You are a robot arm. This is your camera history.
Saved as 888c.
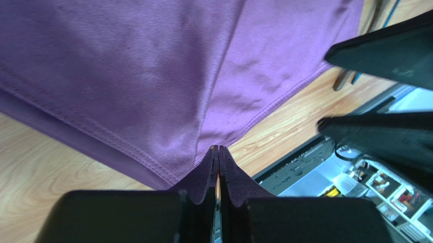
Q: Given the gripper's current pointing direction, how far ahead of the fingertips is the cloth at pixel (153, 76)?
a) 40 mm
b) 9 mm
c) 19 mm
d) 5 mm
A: c
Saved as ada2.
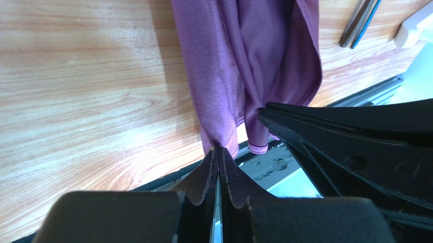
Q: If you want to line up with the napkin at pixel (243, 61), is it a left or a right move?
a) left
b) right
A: b
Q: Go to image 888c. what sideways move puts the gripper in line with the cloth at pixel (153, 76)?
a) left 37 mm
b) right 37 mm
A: a
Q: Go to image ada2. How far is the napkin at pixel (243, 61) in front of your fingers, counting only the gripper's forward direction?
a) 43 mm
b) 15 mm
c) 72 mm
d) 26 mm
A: a
